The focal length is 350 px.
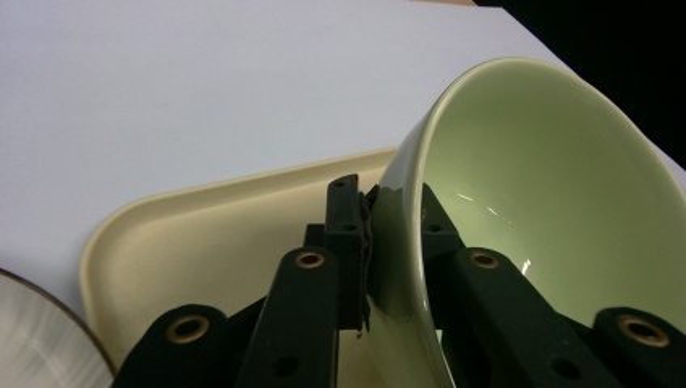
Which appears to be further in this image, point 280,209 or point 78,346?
point 280,209

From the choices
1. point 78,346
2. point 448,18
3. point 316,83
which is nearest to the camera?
point 78,346

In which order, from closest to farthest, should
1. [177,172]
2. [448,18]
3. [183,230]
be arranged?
[183,230]
[177,172]
[448,18]

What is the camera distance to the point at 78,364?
118 mm

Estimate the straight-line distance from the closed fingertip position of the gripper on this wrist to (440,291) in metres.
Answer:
0.04

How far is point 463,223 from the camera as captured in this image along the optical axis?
0.18m

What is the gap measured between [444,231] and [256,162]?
16.2cm

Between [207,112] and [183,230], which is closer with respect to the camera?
[183,230]

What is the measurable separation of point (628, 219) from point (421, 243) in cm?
13.4

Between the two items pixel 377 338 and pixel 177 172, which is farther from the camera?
pixel 177 172

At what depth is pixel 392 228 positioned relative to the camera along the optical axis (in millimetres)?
83

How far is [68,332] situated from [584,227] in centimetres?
21.7

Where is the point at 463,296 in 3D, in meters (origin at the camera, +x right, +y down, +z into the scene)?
(0.023, 0.019, 0.066)

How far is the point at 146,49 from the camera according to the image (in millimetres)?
245

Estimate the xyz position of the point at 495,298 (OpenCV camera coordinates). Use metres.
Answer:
(0.027, 0.018, 0.061)

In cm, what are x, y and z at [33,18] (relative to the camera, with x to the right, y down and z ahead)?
(-20.2, -11.4, 22.7)

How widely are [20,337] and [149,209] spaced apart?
2.60 inches

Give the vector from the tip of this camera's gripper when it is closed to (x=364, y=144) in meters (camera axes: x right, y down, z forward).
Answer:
(0.006, -0.045, 0.149)

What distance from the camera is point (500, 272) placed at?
68mm

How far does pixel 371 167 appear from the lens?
0.801 ft

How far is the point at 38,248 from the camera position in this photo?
6.01 inches

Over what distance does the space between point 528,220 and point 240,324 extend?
0.527 feet

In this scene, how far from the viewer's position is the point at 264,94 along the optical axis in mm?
258

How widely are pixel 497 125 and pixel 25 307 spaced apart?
19.7cm

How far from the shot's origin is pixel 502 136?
165 mm

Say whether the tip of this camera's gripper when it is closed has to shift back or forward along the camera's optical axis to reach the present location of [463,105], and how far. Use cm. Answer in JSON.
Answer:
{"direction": "forward", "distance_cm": 2.7}

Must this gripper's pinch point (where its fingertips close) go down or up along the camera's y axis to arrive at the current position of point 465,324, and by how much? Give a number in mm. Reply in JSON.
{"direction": "down", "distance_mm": 17}
